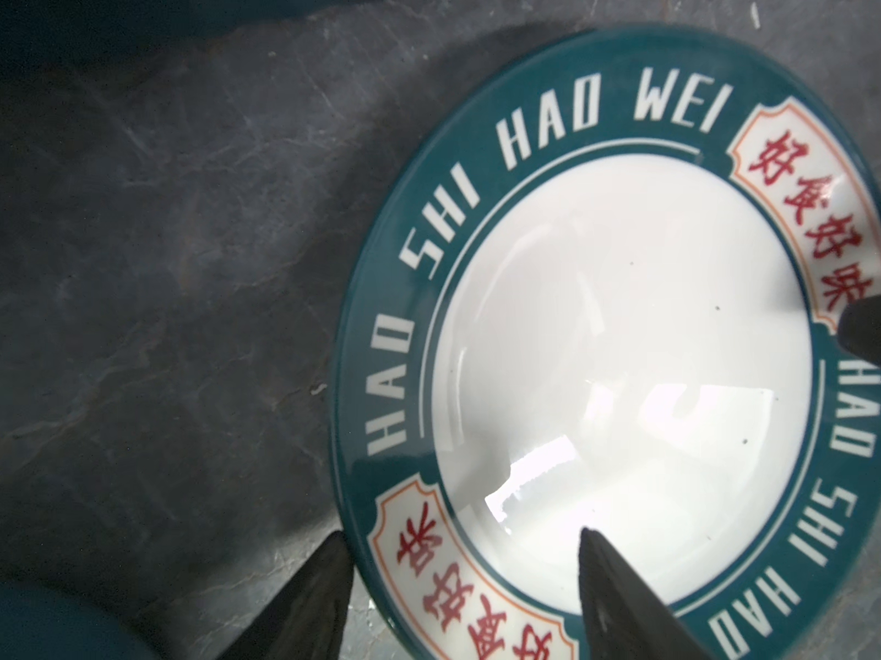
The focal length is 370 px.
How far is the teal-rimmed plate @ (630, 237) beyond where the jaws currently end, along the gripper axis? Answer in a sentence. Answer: Projected onto the approach axis, the distance from the fingertips to the teal-rimmed plate @ (630, 237) comes to 57 mm.
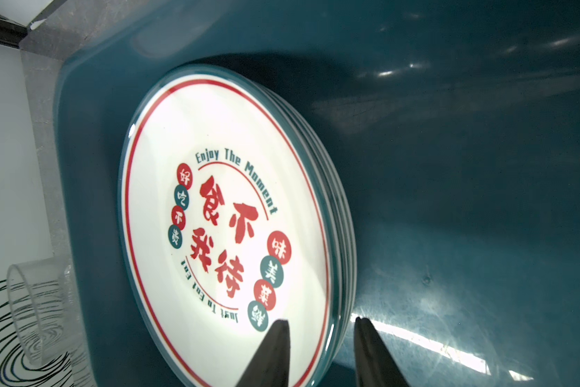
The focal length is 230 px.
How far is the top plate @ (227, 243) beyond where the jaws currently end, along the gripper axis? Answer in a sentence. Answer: Projected onto the approach axis, the distance from the fingertips to the top plate @ (227, 243) comes to 67 mm.
